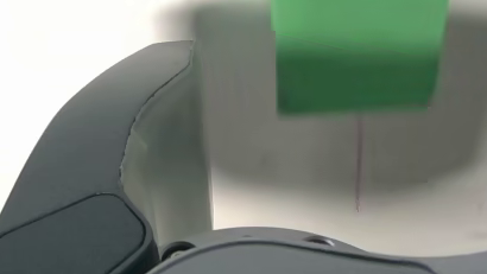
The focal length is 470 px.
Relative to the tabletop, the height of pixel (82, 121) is 7.2 centimeters.
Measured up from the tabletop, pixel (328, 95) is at 4.0 centimeters.
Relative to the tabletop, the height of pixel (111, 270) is 10.3 centimeters.
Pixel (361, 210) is 0.0 centimeters above the tabletop.
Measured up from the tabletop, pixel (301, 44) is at 3.9 centimeters.
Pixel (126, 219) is 9.5 centimeters above the tabletop.
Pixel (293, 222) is 0.0 centimeters above the tabletop.
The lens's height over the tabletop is 14.4 centimeters.
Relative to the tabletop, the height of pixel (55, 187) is 8.8 centimeters.
